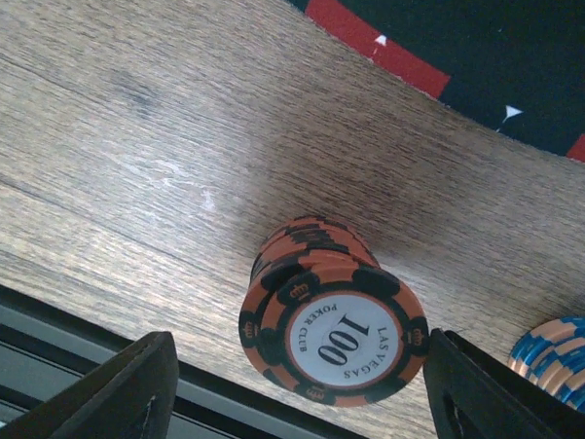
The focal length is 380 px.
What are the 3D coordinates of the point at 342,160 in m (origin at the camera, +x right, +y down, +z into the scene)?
(0.015, -0.018, 0.117)

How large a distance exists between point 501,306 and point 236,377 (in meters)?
0.100

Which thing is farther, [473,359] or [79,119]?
[79,119]

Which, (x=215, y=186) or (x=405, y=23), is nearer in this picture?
(x=405, y=23)

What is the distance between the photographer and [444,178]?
4.56 inches

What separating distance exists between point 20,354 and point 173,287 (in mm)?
73

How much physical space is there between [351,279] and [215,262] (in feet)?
0.202

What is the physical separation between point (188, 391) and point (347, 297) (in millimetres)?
96

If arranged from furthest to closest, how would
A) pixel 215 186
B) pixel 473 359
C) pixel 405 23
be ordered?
1. pixel 215 186
2. pixel 405 23
3. pixel 473 359

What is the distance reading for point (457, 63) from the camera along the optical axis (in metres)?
0.103

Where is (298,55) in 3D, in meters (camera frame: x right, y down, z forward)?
(0.002, -0.047, 0.108)

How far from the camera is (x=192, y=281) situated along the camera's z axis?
0.443 feet

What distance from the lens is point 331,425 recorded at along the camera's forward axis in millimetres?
151

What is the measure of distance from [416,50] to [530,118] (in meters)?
0.038

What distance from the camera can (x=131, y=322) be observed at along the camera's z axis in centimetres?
14.3

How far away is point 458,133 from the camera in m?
0.111

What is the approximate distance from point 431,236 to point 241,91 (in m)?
0.075

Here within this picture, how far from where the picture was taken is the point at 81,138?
0.122 m

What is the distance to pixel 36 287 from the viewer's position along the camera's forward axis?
0.142 meters

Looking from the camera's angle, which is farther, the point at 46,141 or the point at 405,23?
the point at 46,141

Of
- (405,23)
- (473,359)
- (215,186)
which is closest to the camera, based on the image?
(473,359)

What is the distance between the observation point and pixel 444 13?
100 mm

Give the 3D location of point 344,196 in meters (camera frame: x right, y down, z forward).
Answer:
(0.016, -0.007, 0.120)
